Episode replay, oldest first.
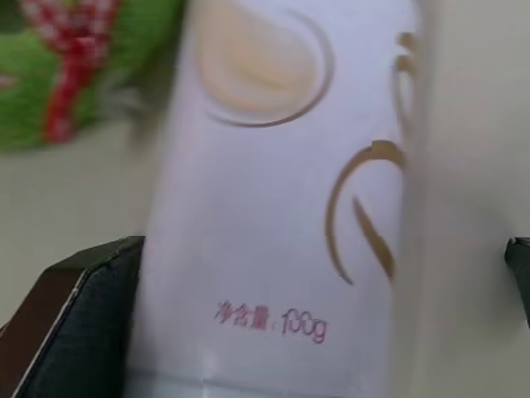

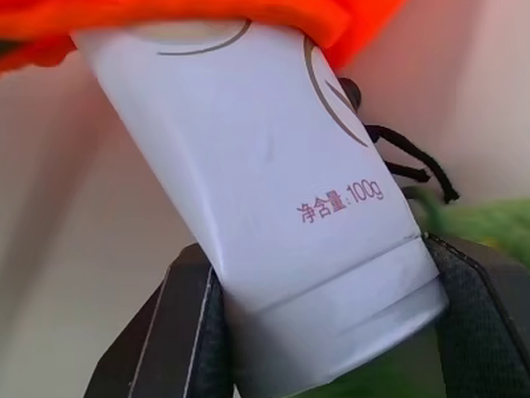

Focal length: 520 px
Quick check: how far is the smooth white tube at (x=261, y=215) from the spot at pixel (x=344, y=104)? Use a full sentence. From the smooth white tube at (x=261, y=215) to the spot at pixel (x=344, y=104) it is 30 mm.
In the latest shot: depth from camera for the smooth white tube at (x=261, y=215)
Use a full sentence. The scene depth at the smooth white tube at (x=261, y=215) is 81 mm.
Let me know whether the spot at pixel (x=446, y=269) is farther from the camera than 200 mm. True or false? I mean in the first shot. false
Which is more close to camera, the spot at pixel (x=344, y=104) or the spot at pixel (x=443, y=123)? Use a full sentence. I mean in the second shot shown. Of the spot at pixel (x=344, y=104) and the spot at pixel (x=443, y=123), the camera is closer to the spot at pixel (x=344, y=104).
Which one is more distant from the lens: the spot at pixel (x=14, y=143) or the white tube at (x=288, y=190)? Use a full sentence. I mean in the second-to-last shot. Given the spot at pixel (x=14, y=143) and the white tube at (x=288, y=190), the farther one from the lens is the spot at pixel (x=14, y=143).
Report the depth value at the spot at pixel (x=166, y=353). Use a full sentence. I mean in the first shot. The spot at pixel (x=166, y=353) sits 76 mm from the camera.
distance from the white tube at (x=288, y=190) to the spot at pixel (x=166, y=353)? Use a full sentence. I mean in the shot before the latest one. A string stretched from the white tube at (x=288, y=190) to the spot at pixel (x=166, y=353) would measure 30 mm.
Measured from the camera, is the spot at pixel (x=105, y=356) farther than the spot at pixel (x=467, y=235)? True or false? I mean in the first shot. false
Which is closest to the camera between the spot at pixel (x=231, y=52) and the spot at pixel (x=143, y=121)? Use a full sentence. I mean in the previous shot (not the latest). Of the spot at pixel (x=231, y=52) and the spot at pixel (x=143, y=121), the shallower in depth is the spot at pixel (x=231, y=52).
